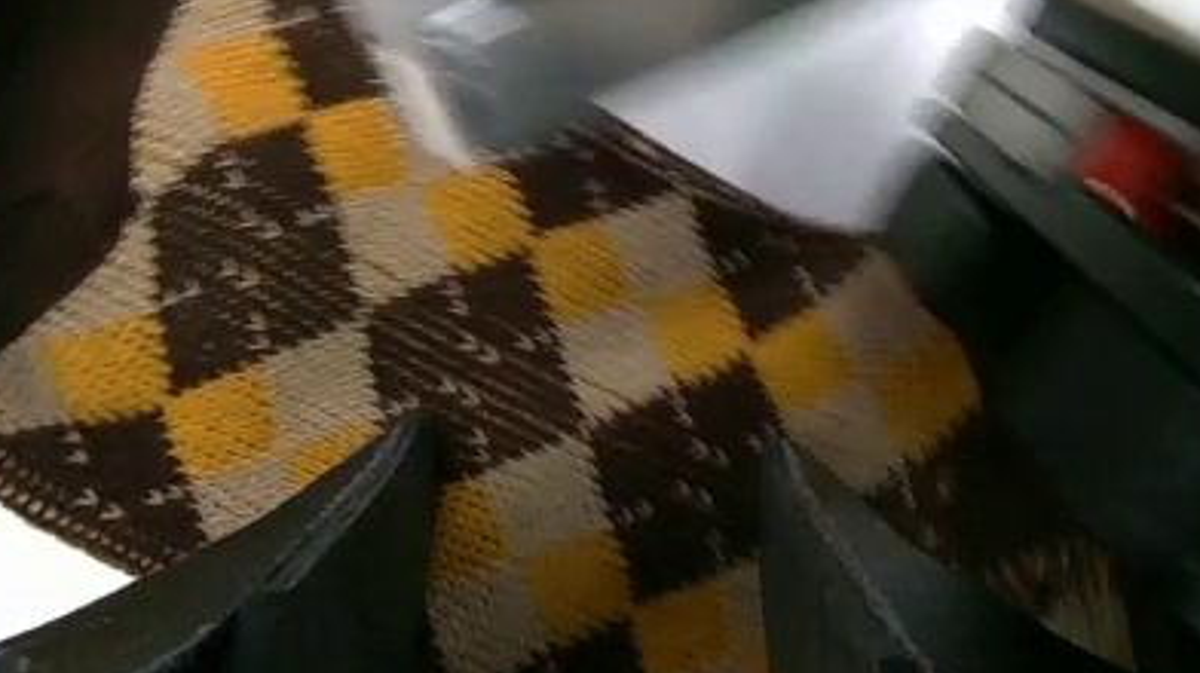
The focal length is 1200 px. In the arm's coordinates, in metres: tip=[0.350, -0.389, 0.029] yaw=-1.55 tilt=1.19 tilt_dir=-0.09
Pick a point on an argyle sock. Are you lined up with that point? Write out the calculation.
Argyle sock: at (537, 344)
Where the gripper would land if lowered straight down: (585, 466)
Error right in the image ≈ -0.006 m
Error up in the image ≈ 0.015 m
Image right, in the arm's axes = (cos(yaw), sin(yaw)) = (cos(-1.55), sin(-1.55)) = (0.021, -1.000)
Image up, in the arm's axes = (-sin(yaw), cos(yaw)) = (1.000, 0.021)
Move = error right * image right + error up * image up = -0.006 * (0.021, -1.000) + 0.015 * (1.000, 0.021) = (0.015, 0.006) m
Target = tip + move = (0.350, -0.389) + (0.015, 0.006) = (0.365, -0.383) m
Length of the move = sqrt(0.015^2 + 0.006^2) = 0.016 m
Lined up (within 0.02 m)? 0.016 < 0.02, so yes
